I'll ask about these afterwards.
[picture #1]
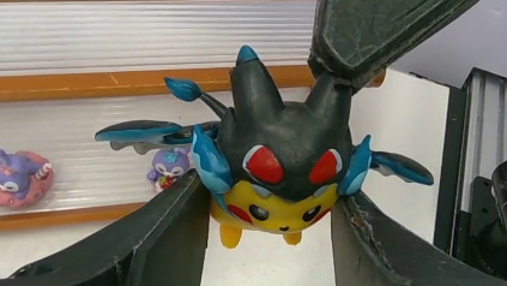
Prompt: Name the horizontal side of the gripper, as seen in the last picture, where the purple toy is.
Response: left

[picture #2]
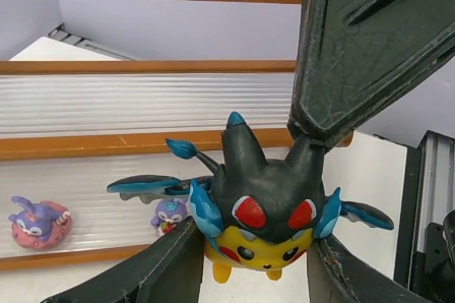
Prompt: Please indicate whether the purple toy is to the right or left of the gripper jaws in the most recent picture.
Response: left

